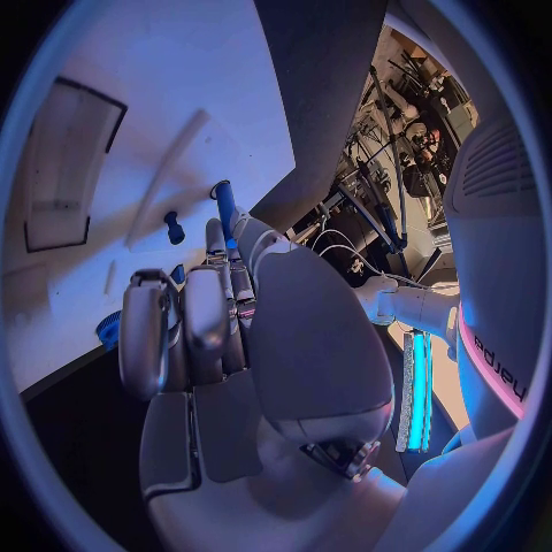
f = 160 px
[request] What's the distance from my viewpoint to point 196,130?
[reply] Depth: 0.073 m.
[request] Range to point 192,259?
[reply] I'd estimate 0.224 m.
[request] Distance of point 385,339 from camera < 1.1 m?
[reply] No.
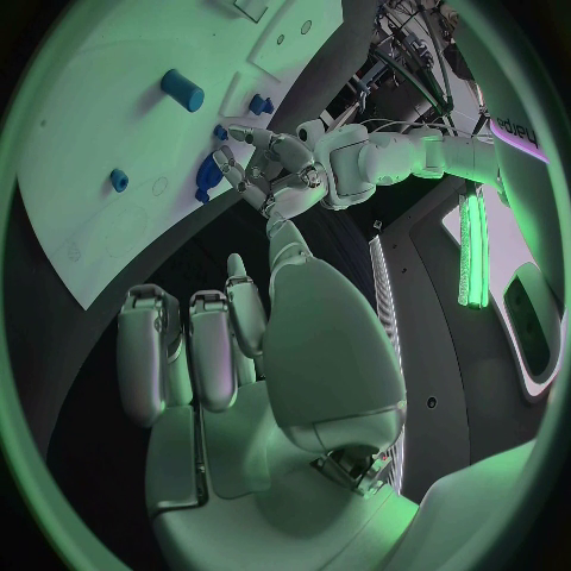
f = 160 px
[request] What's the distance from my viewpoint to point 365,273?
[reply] Depth: 2.229 m.
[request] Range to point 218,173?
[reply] I'd estimate 0.230 m.
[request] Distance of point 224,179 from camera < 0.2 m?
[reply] No.
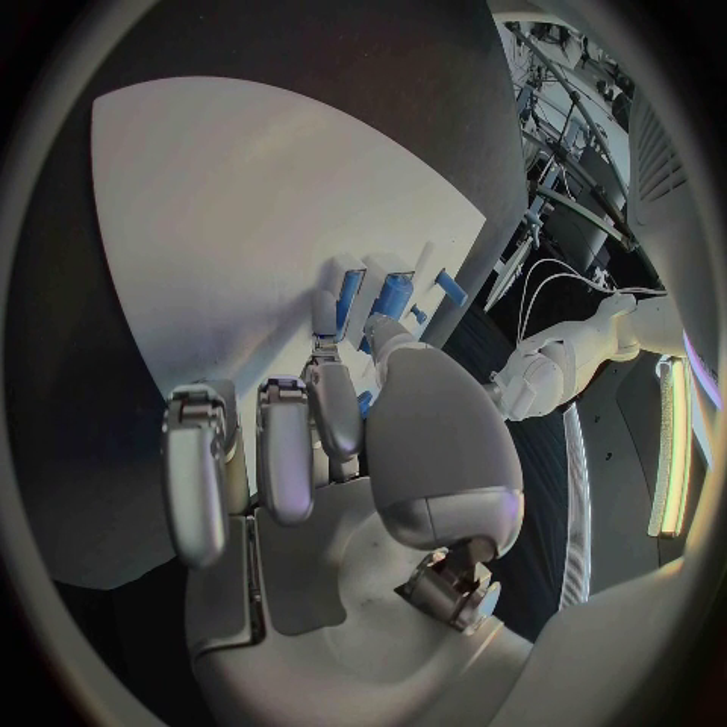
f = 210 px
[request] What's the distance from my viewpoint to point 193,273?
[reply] Depth: 0.064 m.
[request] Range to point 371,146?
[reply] I'd estimate 0.081 m.
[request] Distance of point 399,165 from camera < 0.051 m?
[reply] No.
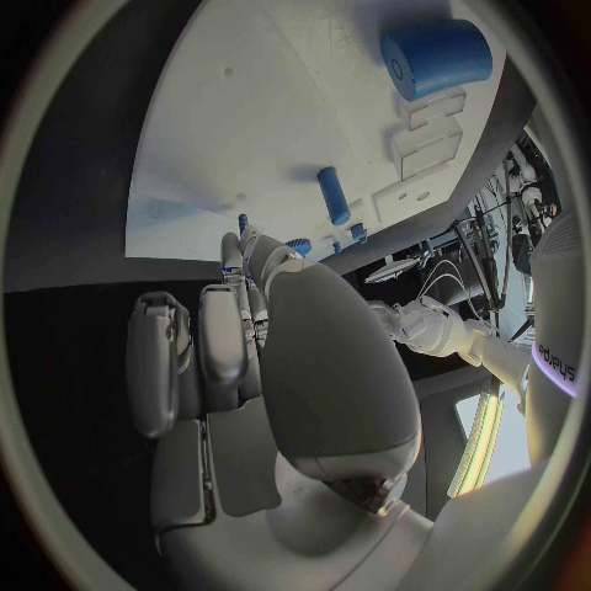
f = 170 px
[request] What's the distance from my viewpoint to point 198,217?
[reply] Depth: 0.143 m.
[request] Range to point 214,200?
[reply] I'd estimate 0.127 m.
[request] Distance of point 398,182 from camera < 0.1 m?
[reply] No.
